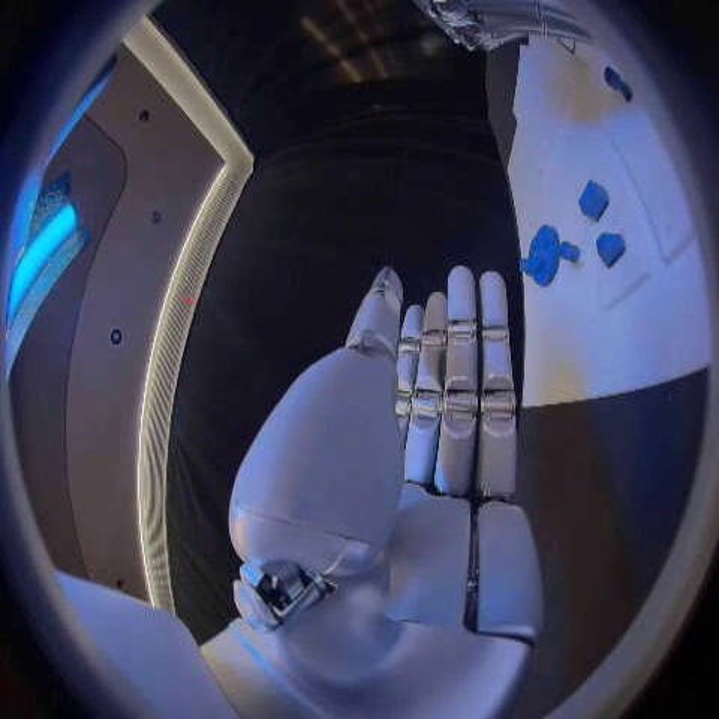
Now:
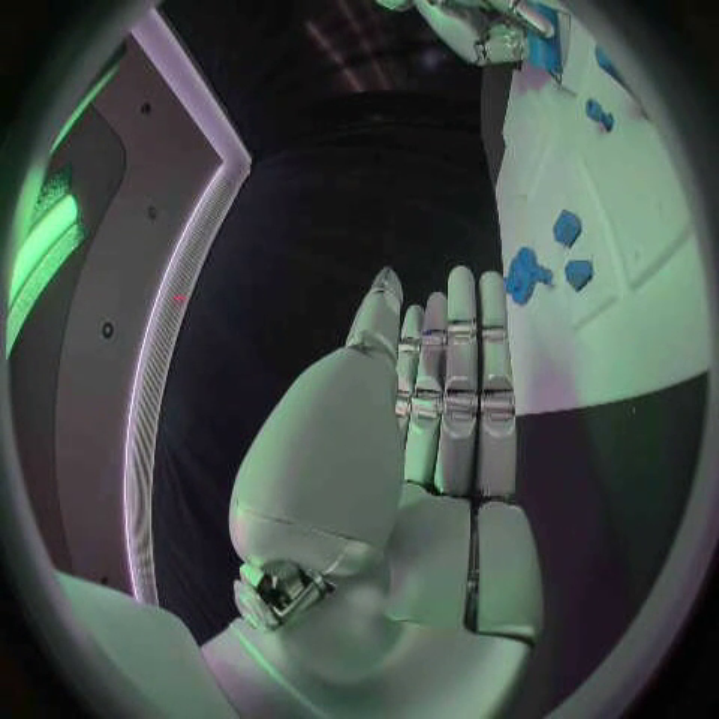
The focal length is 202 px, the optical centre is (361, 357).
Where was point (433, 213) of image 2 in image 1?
[442, 199]
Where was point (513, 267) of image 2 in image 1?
[533, 246]
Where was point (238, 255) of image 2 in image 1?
[245, 253]
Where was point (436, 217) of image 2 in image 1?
[445, 204]
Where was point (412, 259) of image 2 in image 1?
[422, 248]
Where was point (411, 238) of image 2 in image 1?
[420, 226]
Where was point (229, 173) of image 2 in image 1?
[232, 173]
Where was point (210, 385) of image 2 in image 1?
[220, 385]
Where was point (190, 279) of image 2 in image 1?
[198, 280]
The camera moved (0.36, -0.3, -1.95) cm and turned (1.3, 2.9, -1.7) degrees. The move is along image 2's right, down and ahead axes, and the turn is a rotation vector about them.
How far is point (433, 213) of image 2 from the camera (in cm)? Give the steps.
Match in image 1: (442, 199)
Lens distortion: too large to triangulate
Depth ≈ 71.3 cm
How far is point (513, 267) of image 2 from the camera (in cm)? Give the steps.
Match in image 1: (533, 246)
Lens distortion: too large to triangulate
Depth ≈ 20.9 cm
